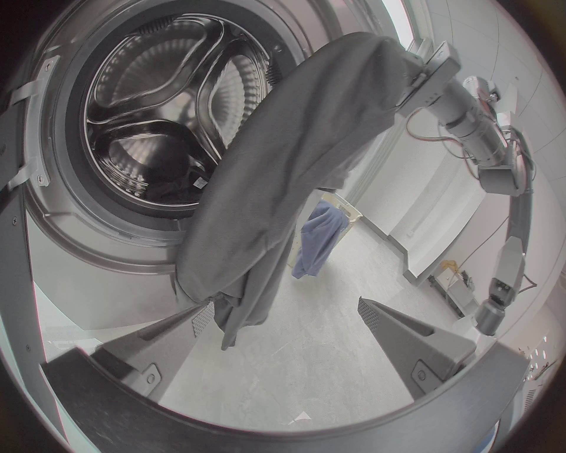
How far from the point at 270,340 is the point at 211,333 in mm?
177

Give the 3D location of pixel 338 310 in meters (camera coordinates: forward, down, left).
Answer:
(0.616, 0.384, -0.255)

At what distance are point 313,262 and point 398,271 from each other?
4.634 ft

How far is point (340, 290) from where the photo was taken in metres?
0.732

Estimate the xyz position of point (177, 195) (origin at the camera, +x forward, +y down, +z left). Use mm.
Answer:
(267, -62, 212)

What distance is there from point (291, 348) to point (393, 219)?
2173 millimetres

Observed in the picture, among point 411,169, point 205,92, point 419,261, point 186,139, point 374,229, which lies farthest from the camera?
point 374,229

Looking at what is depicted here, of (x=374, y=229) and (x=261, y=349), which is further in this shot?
(x=374, y=229)

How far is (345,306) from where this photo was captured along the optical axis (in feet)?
2.138

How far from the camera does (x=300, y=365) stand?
1.195ft

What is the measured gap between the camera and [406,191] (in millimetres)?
1688

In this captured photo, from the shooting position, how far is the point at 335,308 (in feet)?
2.026

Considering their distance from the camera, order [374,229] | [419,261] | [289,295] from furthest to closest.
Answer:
[374,229] > [419,261] > [289,295]

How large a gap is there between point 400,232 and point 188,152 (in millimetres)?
2629

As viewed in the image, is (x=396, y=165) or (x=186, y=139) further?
(x=396, y=165)

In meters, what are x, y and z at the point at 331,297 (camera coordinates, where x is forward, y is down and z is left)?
(0.660, 0.339, -0.228)

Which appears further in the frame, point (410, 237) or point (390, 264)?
point (410, 237)

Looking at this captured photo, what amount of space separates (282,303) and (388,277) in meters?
1.101

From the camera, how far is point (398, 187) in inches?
68.88

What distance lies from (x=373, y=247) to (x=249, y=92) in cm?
168.7

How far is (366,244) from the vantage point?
4.802 ft

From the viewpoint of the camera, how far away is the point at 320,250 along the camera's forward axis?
55.6cm

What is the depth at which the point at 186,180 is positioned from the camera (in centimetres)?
26.9
